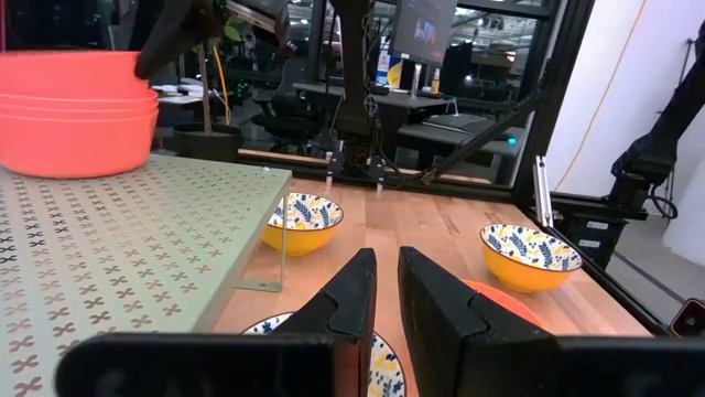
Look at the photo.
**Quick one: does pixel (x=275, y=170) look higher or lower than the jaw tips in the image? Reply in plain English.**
In the image, pixel (x=275, y=170) appears higher than the jaw tips.

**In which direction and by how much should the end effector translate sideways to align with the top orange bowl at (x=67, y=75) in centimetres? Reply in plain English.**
Lining my fingers up with the top orange bowl at (x=67, y=75) takes a sideways move of 21.0cm to the left.

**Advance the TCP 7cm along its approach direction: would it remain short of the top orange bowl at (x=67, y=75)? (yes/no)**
yes

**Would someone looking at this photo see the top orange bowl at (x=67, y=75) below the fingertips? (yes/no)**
No.

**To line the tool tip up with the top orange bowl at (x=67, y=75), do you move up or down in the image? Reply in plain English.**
In the camera picture, the jaws need to travel toward the top orange bowl at (x=67, y=75) by going up.

